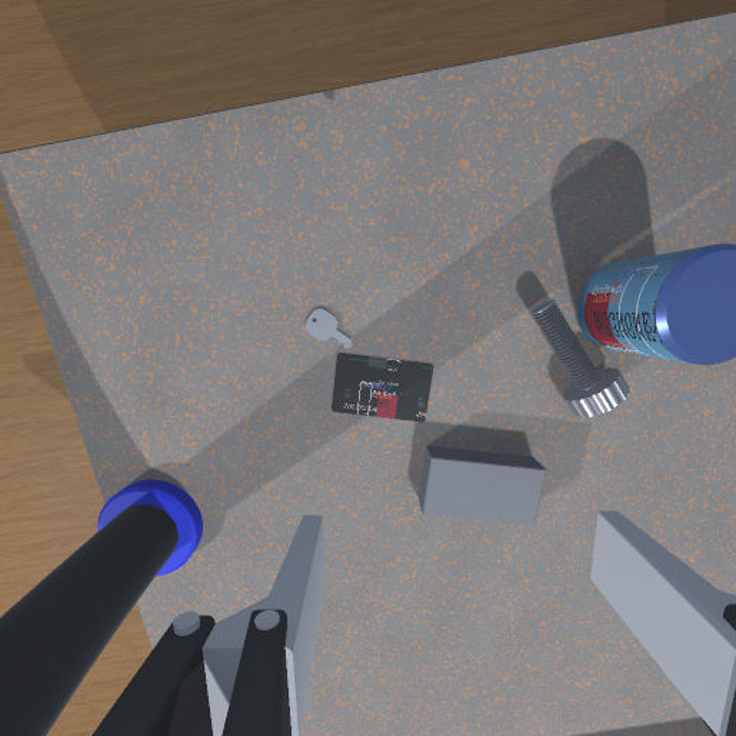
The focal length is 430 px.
<question>How far off is the can from the fingertips in each gripper direction? Report lengths in inches. Reply in plain English.</question>
<answer>Should be 6 inches to the right, 3 inches up and 6 inches forward.</answer>
<question>In this image, how far are the gripper's fingertips from the block? Report lengths in inches. Reply in plain English.</question>
<answer>Something like 10 inches.</answer>
<question>In the left-right direction, how far is the surface at 730,229 from the fingers? Report lengths in inches. Reply in plain English.</question>
<answer>That's 11 inches to the right.</answer>
<question>How far does the hand have to reach forward to get level with the bolt? Report lengths in inches. Reply in plain English.</question>
<answer>Estimated 9 inches.</answer>
<question>How far across, left or right, is the bolt from the jaws? Report lengths in inches. Reply in plain English.</question>
<answer>6 inches to the right, more or less.</answer>
<question>For the surface at 480,312, what's the left/right correction for the gripper? Report lengths in inches. Reply in plain English.</question>
<answer>Just about 3 inches to the right.</answer>
<question>What's the spacing between the jaw tips and the card? Report lengths in inches. Reply in plain English.</question>
<answer>Approximately 10 inches.</answer>
